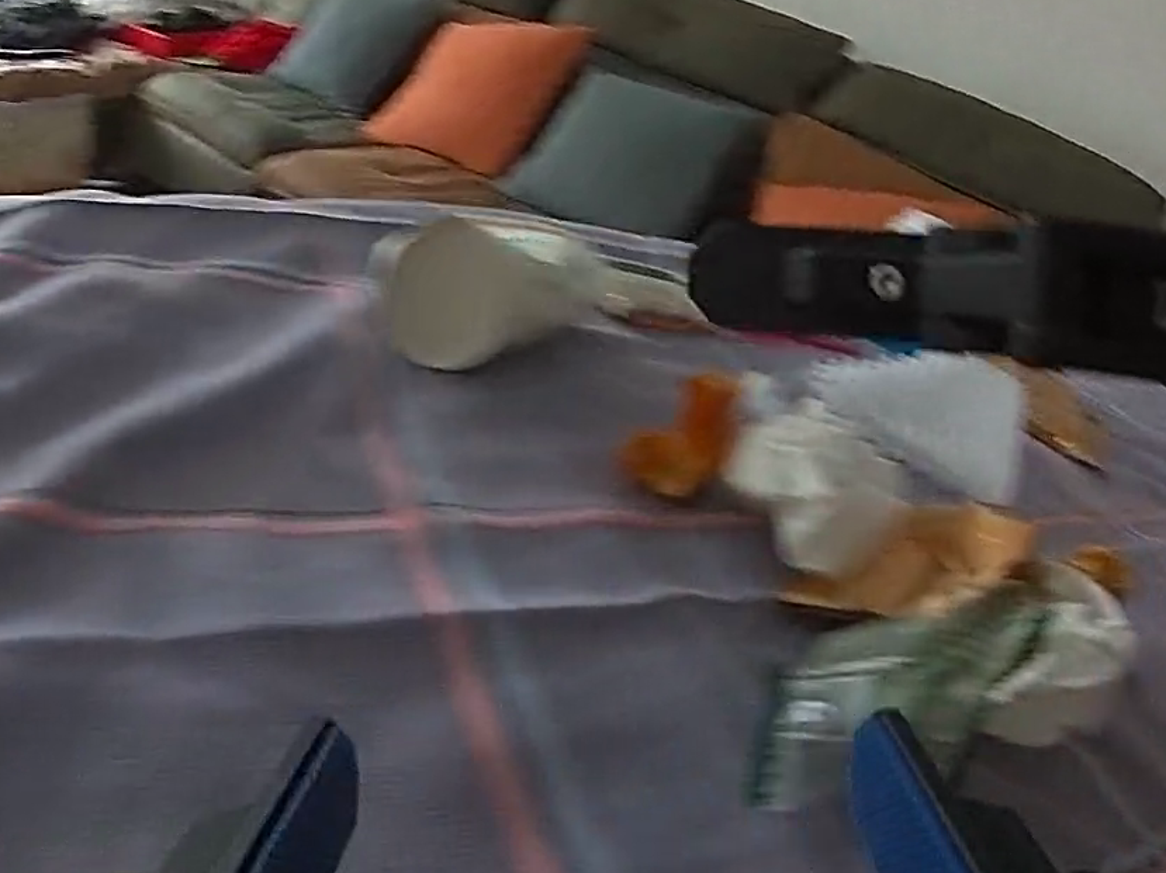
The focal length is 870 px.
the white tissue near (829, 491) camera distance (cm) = 24
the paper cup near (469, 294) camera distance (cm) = 28
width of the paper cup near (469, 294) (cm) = 5
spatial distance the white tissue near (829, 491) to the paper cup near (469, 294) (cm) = 13
